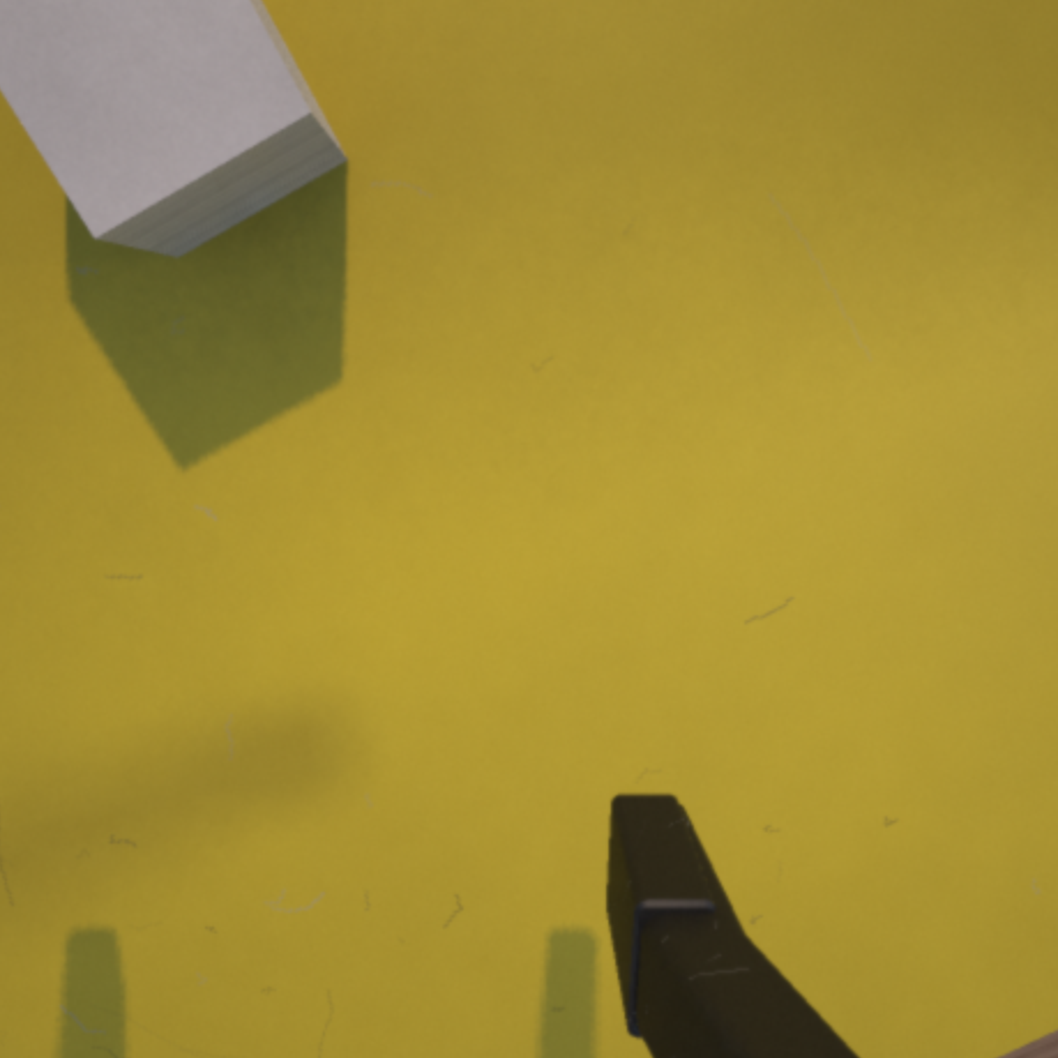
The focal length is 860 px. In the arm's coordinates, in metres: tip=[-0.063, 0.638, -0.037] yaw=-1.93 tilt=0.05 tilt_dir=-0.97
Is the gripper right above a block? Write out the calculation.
Block: at (155, 107)
Going straight down, the gripper lands at: (344, 688)
Error right in the picture ≈ -0.016 m
Error up in the picture ≈ 0.101 m
Picture right, in the arm's axes = (cos(yaw), sin(yaw)) = (cos(-1.93), sin(-1.93)) = (-0.352, -0.936)
Picture up, in the arm's axes = (-sin(yaw), cos(yaw)) = (0.936, -0.352)
Move = error right * picture right + error up * picture up = -0.016 * (-0.352, -0.936) + 0.101 * (0.936, -0.352) = (0.100, -0.021) m
New position = tip + move = (-0.063, 0.638) + (0.100, -0.021) = (0.037, 0.617) m
Length of the move = sqrt(0.100^2 + (-0.021)^2) = 0.102 m
Lined up (within 0.02 m)? 0.102 >= 0.02, so no
